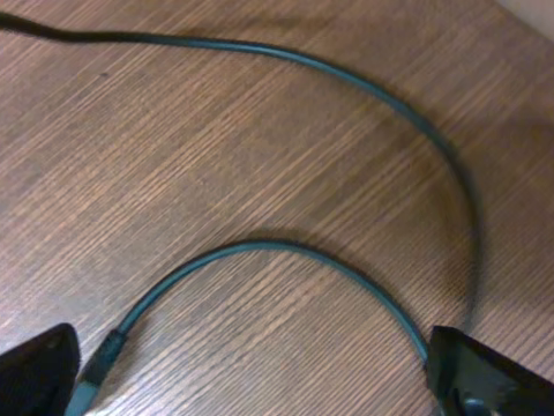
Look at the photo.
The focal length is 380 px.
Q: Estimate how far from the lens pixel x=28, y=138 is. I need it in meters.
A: About 0.203 meters from the camera.
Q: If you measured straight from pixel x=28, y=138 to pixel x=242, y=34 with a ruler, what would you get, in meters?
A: Best guess: 0.134 meters.
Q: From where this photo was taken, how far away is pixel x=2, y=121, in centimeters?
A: It's 20.6 centimeters away.
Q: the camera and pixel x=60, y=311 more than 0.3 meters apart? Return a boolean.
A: False
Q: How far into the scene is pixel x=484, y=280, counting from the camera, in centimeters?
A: Roughly 16.9 centimeters.
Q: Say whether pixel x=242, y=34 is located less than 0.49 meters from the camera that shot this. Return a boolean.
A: True
